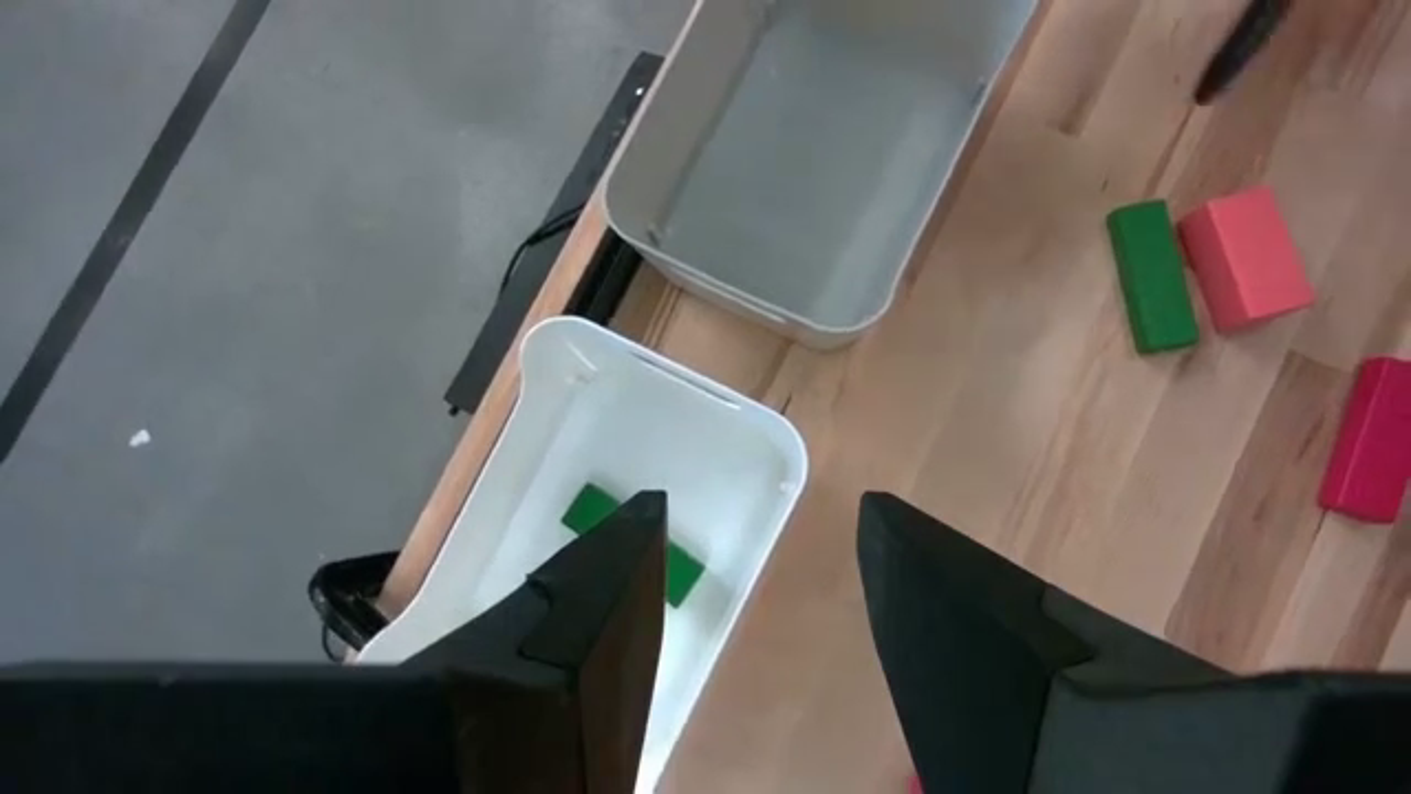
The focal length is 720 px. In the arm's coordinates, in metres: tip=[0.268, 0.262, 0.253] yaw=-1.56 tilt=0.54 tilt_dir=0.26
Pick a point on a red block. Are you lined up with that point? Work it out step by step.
Red block: at (1246, 263)
Where the gripper would land: (808, 527)
Gap right in the picture ≈ 0.207 m
Gap up in the picture ≈ 0.119 m
Picture right, in the arm's axes = (cos(yaw), sin(yaw)) = (cos(-1.56), sin(-1.56)) = (0.011, -1.000)
Picture up, in the arm's axes = (-sin(yaw), cos(yaw)) = (1.000, 0.011)
Move = gap right × picture right + gap up × picture up = 0.207 × (0.011, -1.000) + 0.119 × (1.000, 0.011) = (0.121, -0.206) m
New position = tip + move = (0.268, 0.262) + (0.121, -0.206) = (0.389, 0.056) m
Distance to move = √(0.121² + (-0.206)²) = 0.239 m
Lined up (within 0.02 m)? 0.239 ≥ 0.02, so no
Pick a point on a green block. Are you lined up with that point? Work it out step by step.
Green block: at (1138, 223)
Where the gripper would land: (808, 527)
Gap right in the picture ≈ 0.169 m
Gap up in the picture ≈ 0.147 m
Picture right, in the arm's axes = (cos(yaw), sin(yaw)) = (cos(-1.56), sin(-1.56)) = (0.011, -1.000)
Picture up, in the arm's axes = (-sin(yaw), cos(yaw)) = (1.000, 0.011)
Move = gap right × picture right + gap up × picture up = 0.169 × (0.011, -1.000) + 0.147 × (1.000, 0.011) = (0.149, -0.167) m
New position = tip + move = (0.268, 0.262) + (0.149, -0.167) = (0.417, 0.095) m
Distance to move = √(0.149² + (-0.167)²) = 0.224 m
Lined up (within 0.02 m)? 0.224 ≥ 0.02, so no
